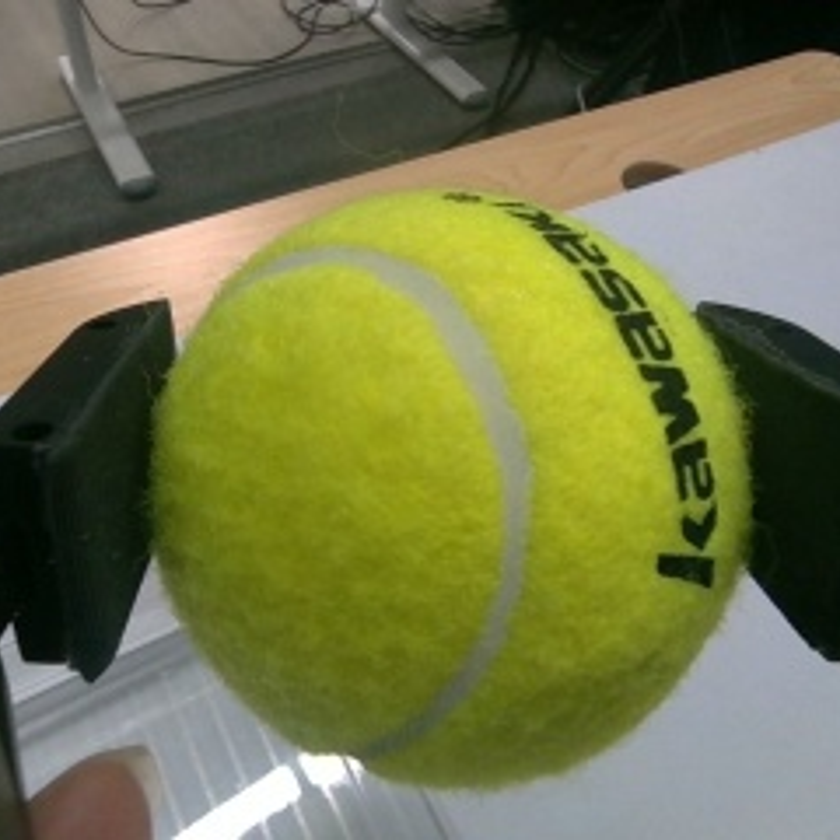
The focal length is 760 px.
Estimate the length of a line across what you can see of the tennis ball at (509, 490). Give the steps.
Actual size ≈ 6.7 cm
Opposite edges: (155, 490), (747, 490)
Size in the image = 747 - 155 = 592 px
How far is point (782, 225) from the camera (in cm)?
41.6
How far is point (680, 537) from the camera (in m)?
0.08
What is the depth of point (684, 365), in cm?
8.1
